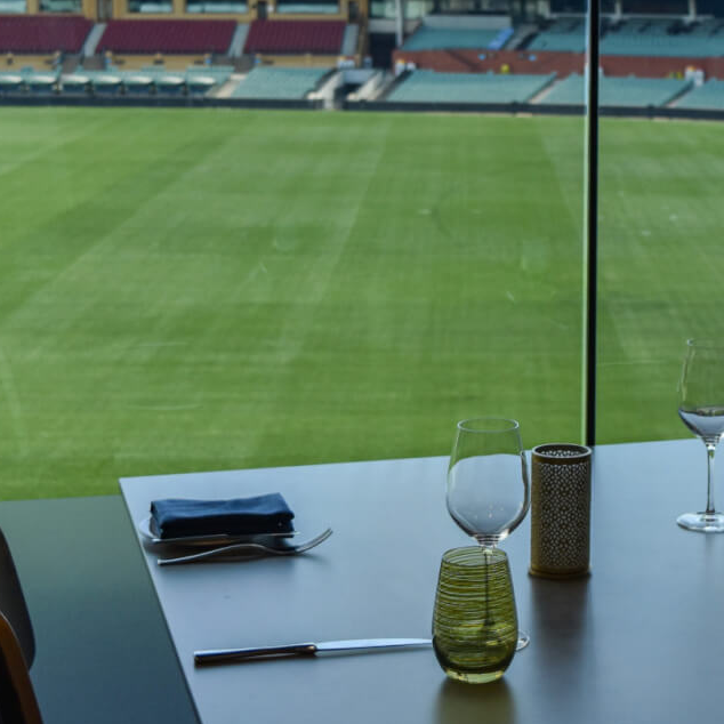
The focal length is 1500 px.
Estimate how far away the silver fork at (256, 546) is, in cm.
166.8
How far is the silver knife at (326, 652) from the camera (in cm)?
138.8
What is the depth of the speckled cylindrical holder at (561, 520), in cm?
159.4
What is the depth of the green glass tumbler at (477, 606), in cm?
129.0
